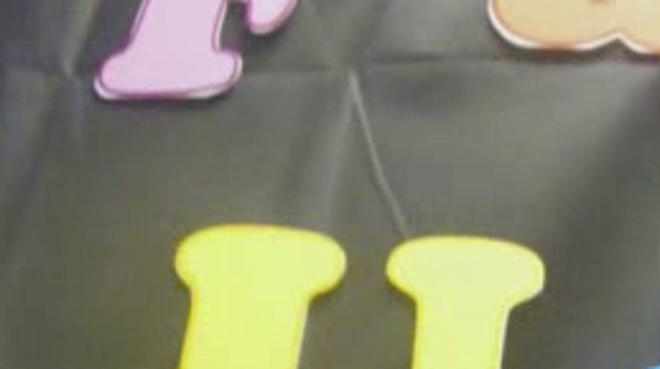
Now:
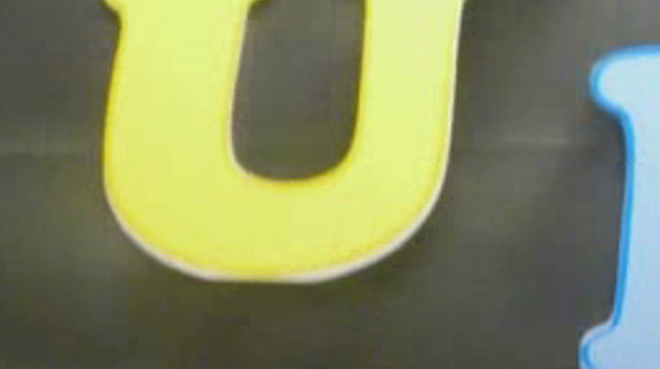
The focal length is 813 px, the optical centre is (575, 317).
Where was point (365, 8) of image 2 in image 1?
[417, 313]
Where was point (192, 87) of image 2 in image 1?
out of view
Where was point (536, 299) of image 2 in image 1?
out of view
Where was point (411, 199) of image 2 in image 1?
out of view
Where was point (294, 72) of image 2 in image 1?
out of view
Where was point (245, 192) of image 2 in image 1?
out of view
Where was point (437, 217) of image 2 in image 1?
out of view
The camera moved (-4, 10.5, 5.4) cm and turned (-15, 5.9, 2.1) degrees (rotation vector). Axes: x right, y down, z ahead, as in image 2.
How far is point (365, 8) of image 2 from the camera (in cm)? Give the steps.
Same point in image 1: (417, 313)
Lens distortion: too large to triangulate
Depth by eye ≈ 63.8 cm
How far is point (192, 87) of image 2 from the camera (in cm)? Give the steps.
Same point in image 1: out of view, so can't triangulate
Depth by eye ≈ 61.9 cm
